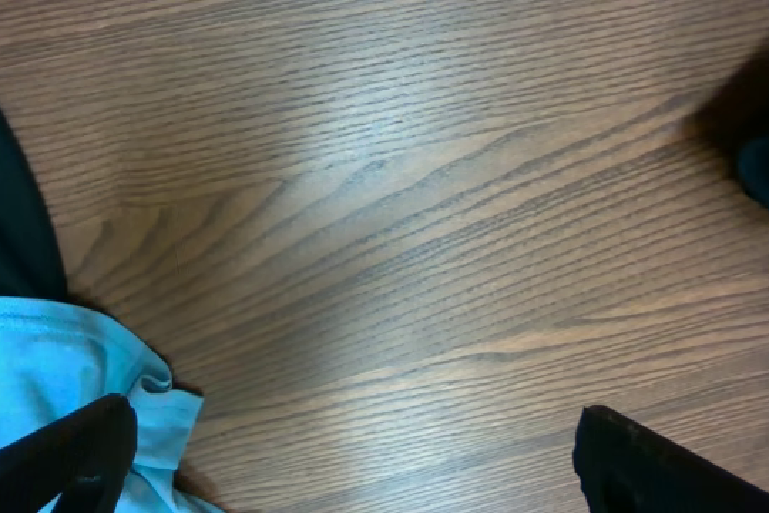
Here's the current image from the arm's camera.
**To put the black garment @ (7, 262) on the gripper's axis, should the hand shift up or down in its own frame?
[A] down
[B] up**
A

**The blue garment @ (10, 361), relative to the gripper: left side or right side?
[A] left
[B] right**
A

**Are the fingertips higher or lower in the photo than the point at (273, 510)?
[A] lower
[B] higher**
B

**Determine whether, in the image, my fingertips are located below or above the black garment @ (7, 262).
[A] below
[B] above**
A

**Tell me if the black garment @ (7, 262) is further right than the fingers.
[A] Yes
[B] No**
B

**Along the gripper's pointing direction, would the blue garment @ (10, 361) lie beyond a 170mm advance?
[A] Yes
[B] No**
B

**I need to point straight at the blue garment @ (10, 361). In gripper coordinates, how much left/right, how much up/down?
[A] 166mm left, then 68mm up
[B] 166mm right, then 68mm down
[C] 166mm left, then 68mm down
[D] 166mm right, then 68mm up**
C

